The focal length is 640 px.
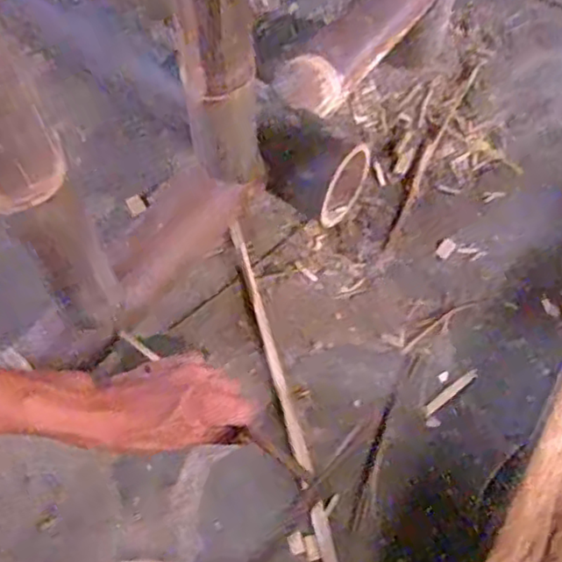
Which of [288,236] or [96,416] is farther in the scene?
[288,236]

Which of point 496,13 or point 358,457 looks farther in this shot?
point 496,13

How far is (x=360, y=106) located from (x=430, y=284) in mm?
232

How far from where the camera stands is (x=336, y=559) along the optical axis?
502 millimetres

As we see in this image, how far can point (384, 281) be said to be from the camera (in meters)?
0.652

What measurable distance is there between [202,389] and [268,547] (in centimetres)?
15.9

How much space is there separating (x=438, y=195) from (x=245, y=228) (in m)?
0.212

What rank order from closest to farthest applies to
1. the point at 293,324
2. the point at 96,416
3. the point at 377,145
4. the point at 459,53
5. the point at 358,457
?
1. the point at 96,416
2. the point at 358,457
3. the point at 293,324
4. the point at 377,145
5. the point at 459,53

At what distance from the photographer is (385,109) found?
0.764m

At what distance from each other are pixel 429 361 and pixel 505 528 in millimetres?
172

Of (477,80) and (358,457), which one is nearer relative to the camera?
(358,457)

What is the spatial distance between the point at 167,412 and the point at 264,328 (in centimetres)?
18.8

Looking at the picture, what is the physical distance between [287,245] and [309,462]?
228 millimetres

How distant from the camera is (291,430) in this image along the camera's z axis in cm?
55.8

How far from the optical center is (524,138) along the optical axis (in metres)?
0.762

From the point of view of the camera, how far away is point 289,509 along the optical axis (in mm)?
521

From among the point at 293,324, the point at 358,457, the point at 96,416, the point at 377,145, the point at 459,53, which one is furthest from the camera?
the point at 459,53

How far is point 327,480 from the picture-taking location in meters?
0.540

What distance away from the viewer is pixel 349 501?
53.4cm

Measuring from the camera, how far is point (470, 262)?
2.179 feet

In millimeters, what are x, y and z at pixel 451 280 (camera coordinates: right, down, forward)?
(169, 2, 652)

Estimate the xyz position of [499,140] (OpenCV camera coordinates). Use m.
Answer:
(0.239, -0.148, 0.757)

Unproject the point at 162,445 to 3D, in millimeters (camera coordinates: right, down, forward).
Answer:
(-87, 120, 449)
